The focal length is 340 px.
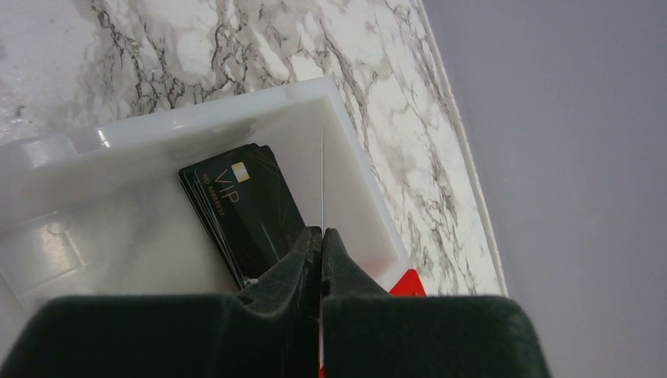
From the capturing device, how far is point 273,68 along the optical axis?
0.265 meters

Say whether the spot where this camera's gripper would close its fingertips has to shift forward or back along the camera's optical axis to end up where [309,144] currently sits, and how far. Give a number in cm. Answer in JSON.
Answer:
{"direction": "forward", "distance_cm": 5.3}

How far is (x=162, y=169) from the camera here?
0.610ft

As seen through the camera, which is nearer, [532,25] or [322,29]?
[322,29]

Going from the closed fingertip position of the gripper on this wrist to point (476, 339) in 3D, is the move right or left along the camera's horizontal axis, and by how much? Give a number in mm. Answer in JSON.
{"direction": "right", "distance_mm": 18}

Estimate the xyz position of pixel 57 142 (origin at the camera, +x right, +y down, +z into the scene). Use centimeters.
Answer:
(-8.0, -1.4, 9.8)

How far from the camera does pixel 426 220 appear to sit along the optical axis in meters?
0.371

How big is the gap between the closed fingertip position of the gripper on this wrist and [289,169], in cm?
8.3

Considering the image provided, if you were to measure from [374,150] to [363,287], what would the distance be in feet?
0.852

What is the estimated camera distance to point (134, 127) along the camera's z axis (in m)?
0.113

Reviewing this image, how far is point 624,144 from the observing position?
1.239 ft

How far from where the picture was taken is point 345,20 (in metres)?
0.345

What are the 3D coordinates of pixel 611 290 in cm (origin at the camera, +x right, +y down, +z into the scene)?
(33.5, 12.1, 40.9)

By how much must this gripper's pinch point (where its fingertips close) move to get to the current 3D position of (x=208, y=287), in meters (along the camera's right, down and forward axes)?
(-0.067, 0.036, 0.045)

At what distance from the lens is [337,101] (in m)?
0.186

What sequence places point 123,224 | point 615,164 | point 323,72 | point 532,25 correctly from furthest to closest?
point 532,25 > point 615,164 > point 323,72 > point 123,224

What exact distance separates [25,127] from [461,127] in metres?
0.464

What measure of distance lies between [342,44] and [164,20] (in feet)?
0.558

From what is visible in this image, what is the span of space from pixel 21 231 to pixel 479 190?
19.01 inches

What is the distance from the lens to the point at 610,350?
42.1 cm

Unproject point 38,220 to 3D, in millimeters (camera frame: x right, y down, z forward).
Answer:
(-131, 13, 149)

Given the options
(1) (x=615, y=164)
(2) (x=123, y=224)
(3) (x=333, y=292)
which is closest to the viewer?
(3) (x=333, y=292)

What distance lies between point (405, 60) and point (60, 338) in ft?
1.420

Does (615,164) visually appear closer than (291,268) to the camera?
No

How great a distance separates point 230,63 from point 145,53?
0.182 ft

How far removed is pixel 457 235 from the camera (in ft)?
1.348

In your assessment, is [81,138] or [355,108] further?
[355,108]
